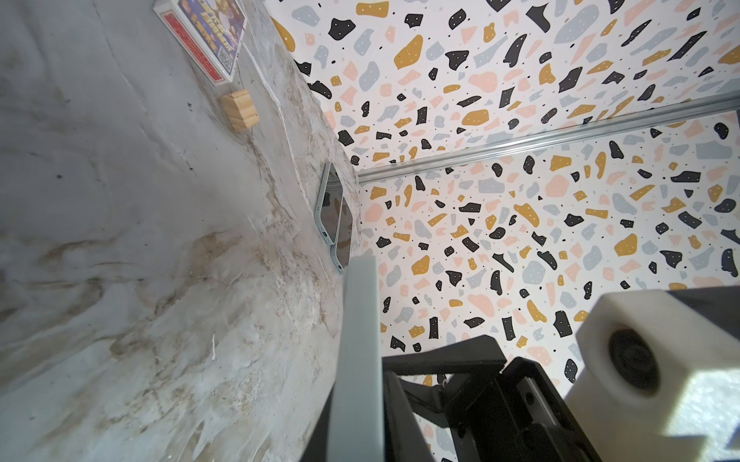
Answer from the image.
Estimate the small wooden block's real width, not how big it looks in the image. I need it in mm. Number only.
29
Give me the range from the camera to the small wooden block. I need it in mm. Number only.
246
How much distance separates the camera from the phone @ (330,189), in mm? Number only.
479
